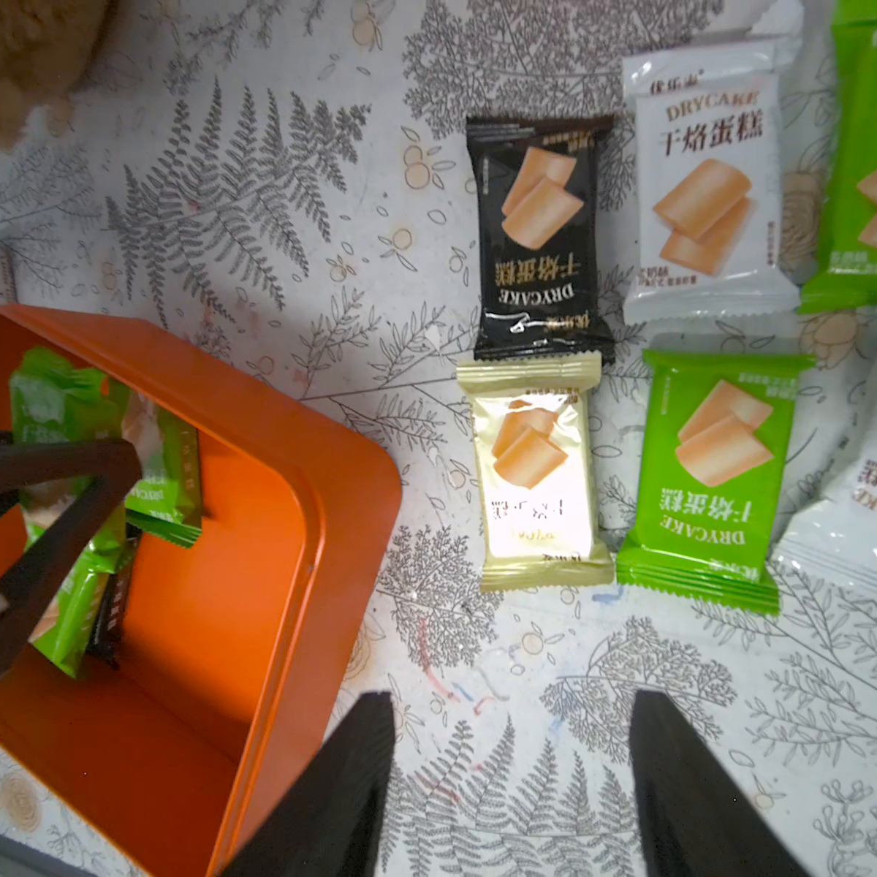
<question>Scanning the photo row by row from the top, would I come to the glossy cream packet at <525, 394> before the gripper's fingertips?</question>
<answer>yes</answer>
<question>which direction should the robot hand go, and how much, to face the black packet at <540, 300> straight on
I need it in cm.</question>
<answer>0.9 to the right, 5.1 up</answer>
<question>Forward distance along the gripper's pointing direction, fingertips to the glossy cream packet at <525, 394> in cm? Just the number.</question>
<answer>10.2</answer>
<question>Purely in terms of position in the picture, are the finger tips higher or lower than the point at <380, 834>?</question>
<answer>higher</answer>
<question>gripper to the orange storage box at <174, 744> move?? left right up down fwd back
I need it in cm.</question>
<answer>17.7 to the left, 15.9 down, 9.8 forward</answer>
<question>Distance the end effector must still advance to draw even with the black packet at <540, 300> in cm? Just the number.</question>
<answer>11.4</answer>
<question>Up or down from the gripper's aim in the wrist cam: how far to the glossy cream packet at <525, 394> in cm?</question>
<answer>2.2 up</answer>
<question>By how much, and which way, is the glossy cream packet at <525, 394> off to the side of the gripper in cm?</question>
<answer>0.4 to the right</answer>
